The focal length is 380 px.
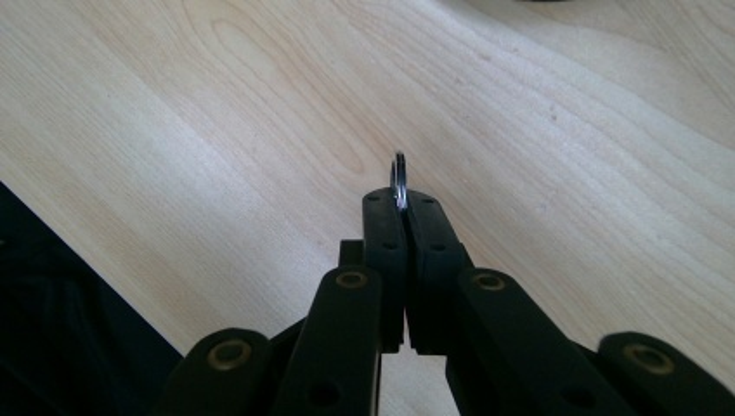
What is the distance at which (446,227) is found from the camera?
0.090m

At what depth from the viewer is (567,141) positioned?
0.573 ft

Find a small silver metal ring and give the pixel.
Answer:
(401, 184)

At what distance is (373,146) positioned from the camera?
0.182 metres

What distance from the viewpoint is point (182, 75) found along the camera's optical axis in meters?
0.187

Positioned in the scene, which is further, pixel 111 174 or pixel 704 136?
pixel 111 174

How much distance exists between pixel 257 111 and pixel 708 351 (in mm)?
243

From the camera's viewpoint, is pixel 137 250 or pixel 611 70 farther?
pixel 137 250

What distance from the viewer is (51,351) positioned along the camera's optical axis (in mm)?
226

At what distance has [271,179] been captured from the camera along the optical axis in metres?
0.187

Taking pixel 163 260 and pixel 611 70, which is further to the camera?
pixel 163 260

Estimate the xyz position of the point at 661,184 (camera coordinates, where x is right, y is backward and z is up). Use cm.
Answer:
(13.6, -17.3, 1.1)

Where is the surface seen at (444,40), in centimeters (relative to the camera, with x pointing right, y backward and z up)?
(3.6, -17.6, 7.8)

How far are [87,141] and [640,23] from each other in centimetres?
27.3

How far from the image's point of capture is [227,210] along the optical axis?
190 millimetres

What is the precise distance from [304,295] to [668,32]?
8.20 inches

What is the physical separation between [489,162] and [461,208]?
26 millimetres

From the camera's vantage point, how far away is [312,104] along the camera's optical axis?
0.183 metres
